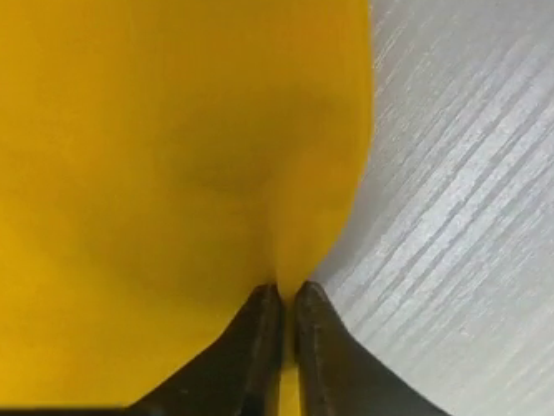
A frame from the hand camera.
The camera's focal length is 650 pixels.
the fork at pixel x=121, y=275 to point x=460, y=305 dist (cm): not visible
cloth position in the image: x=42, y=115
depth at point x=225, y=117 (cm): 12.7
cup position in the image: not visible
